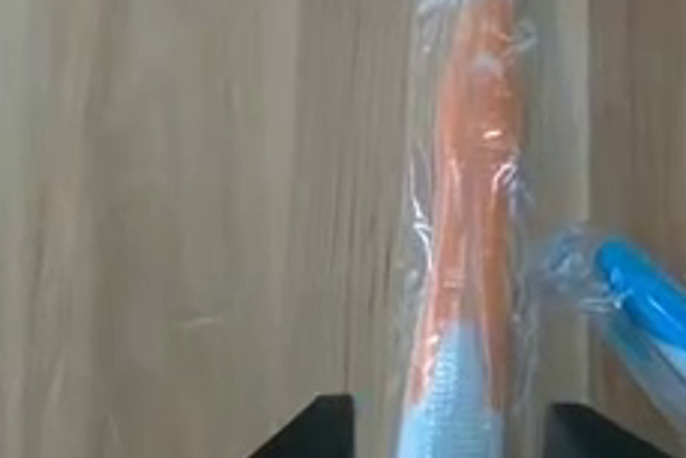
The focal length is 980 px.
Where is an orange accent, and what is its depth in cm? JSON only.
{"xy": [477, 106], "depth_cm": 14.2}
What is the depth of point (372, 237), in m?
0.14
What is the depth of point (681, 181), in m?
0.14
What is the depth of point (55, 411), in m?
0.14
